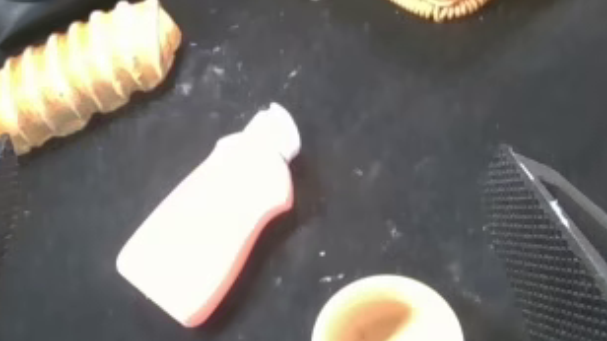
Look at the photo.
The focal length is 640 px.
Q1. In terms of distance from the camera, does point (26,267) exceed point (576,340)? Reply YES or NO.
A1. YES

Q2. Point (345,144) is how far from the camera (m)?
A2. Point (345,144) sits about 0.338 meters away.

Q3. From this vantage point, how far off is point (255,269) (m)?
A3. It's roughly 0.315 meters from the lens.

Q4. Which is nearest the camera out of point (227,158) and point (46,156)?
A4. It's point (227,158).

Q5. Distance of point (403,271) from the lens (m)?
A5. Depth: 0.298 meters.

